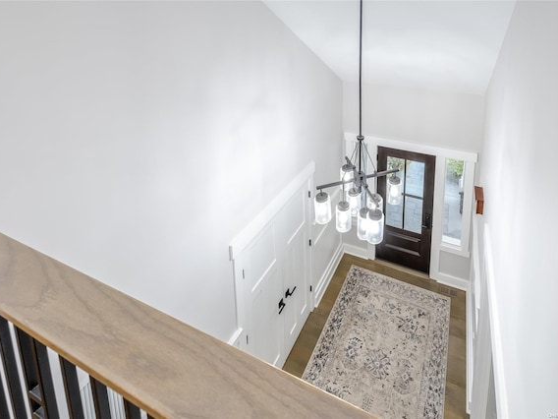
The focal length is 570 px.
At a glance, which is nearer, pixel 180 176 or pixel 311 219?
pixel 180 176

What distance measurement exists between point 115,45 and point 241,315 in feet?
7.70

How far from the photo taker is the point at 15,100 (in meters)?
2.24

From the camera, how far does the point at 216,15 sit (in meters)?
3.31

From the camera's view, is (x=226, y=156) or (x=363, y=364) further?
(x=363, y=364)

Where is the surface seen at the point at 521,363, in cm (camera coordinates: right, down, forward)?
(79, 50, 187)

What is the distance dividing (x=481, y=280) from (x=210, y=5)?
2456 millimetres

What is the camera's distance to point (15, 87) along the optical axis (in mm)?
2231

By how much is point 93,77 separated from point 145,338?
204 centimetres

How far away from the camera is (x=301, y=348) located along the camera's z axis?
5443 millimetres

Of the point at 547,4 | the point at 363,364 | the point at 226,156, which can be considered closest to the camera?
the point at 547,4

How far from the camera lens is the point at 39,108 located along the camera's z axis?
92.3 inches

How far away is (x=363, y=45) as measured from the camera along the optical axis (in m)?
4.35

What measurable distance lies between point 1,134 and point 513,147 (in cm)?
214

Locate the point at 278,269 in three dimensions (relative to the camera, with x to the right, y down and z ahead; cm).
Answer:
(0, 52, 491)

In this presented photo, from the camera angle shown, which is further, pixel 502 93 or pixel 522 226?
pixel 502 93

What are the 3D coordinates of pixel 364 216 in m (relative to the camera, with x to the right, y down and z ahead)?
(0.53, 0.05, 3.50)

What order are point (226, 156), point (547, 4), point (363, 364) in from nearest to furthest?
point (547, 4), point (226, 156), point (363, 364)

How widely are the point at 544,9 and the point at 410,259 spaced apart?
476cm

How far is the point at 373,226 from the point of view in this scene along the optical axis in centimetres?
344

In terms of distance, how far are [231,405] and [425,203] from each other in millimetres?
5581

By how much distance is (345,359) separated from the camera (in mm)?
5231

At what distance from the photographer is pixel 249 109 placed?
3.85 metres
